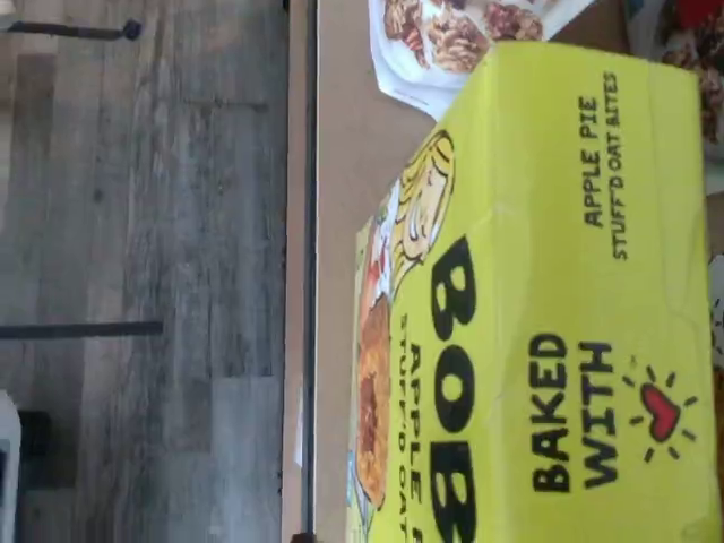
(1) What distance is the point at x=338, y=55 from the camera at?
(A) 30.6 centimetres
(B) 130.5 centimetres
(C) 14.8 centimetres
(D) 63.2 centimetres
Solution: (A) 30.6 centimetres
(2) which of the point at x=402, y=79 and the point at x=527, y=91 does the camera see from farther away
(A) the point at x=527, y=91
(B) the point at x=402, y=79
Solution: (B) the point at x=402, y=79
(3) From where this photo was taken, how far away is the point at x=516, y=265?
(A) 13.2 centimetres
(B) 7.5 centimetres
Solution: (A) 13.2 centimetres
